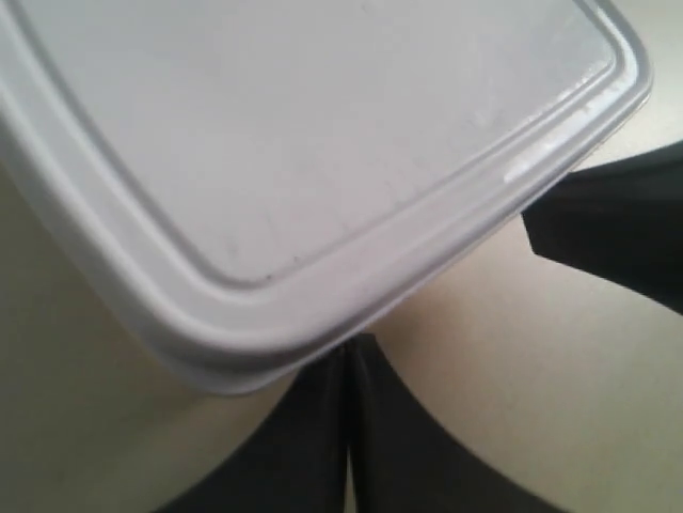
The point at (115,459) lies at roughly 13.7 cm from the camera.
The range from the camera to the point at (652,135) is 26.8 cm.
The camera sees the point at (559,344) at a depth of 19.9 cm.
Of the point at (288,465) and the point at (540,312), the one farther from the camera is the point at (540,312).
